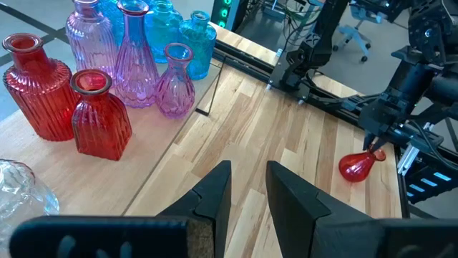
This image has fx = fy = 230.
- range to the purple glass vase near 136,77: 12.7 inches.
